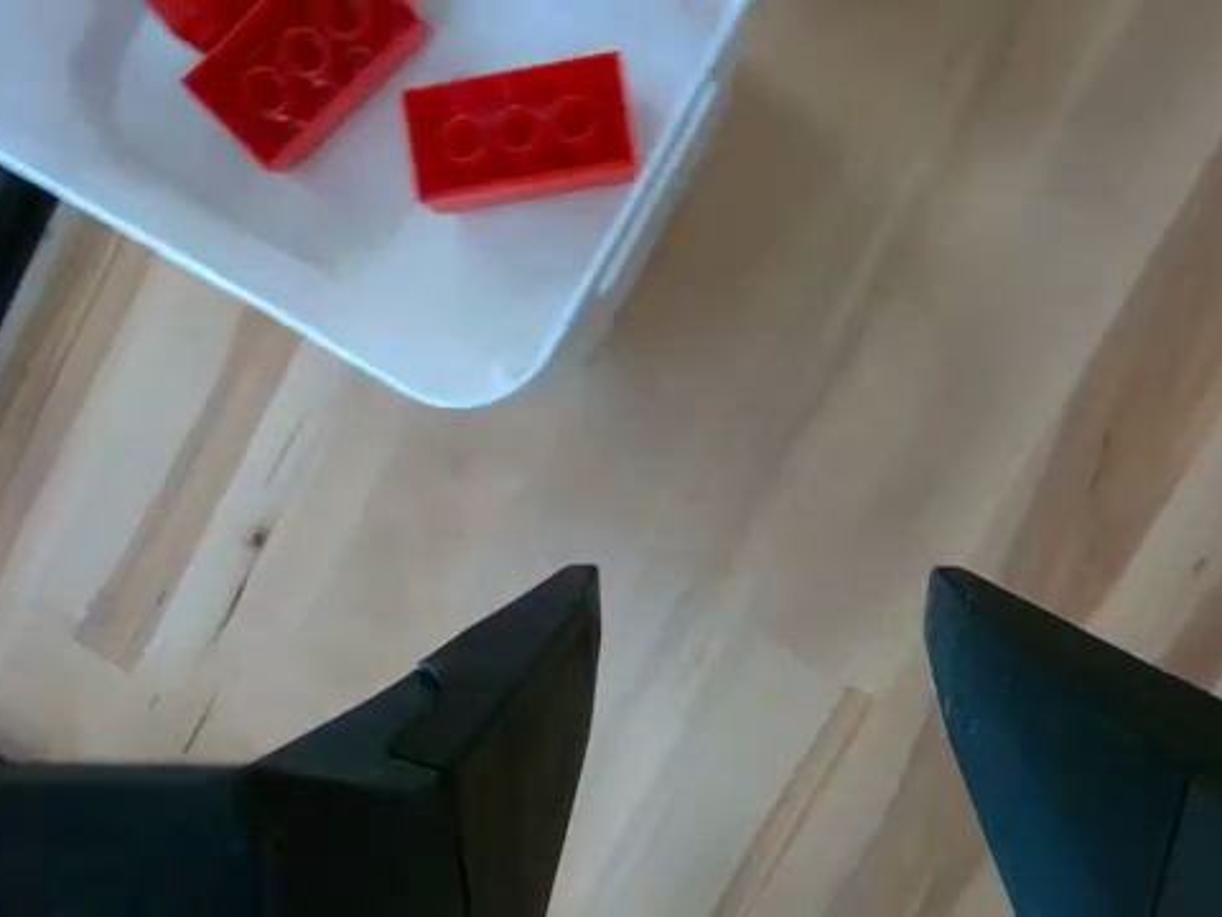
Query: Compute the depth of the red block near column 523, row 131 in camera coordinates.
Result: I'd estimate 0.237 metres.
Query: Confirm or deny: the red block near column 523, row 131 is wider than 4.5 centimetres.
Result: No.
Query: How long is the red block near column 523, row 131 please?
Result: 0.062 metres or so.
